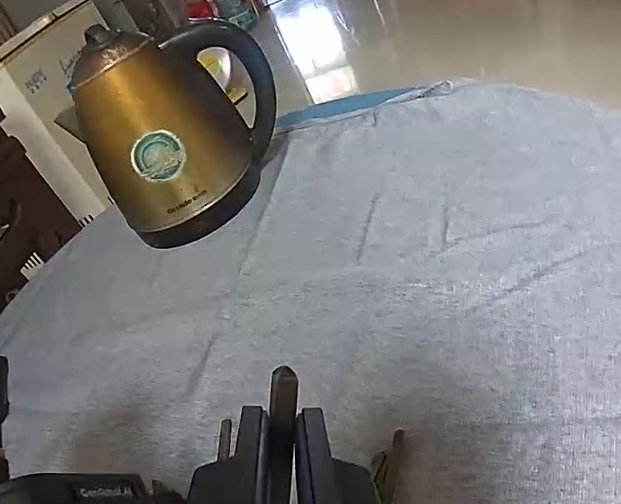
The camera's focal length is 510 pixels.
(1) Which one is less deep in the scene, pixel 153,231 or pixel 218,447?
Solution: Pixel 218,447
(2) Compare the depth of pixel 15,410 and pixel 188,38; which is closer to the camera?
Solution: Pixel 15,410
(3) Given 35 in, is pixel 313,173 nearer the camera than that? Reply YES or NO.
Solution: YES
(4) Tell which is farther away: pixel 99,290 or pixel 425,27.
Solution: Pixel 425,27
